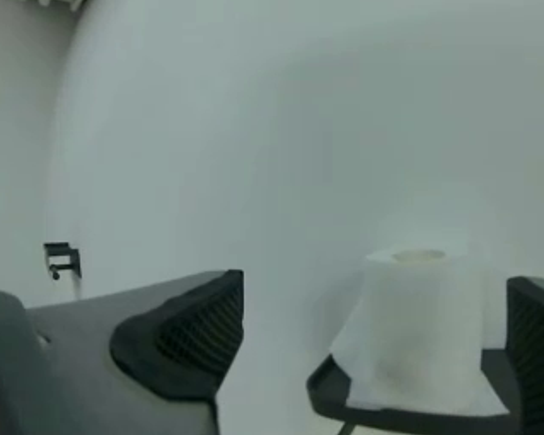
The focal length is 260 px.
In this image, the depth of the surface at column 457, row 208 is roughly 7.3 inches.
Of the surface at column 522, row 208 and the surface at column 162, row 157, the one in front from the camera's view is the surface at column 522, row 208.
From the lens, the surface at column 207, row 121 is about 15.1 inches away.
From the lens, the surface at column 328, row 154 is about 10.3 inches away.
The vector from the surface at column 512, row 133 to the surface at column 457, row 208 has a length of 3.4 inches.
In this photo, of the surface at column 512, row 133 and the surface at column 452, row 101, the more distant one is the surface at column 452, row 101.
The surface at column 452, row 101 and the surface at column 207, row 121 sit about 13.2 inches from each other.
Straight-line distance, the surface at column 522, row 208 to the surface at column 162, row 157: 20.5 inches.
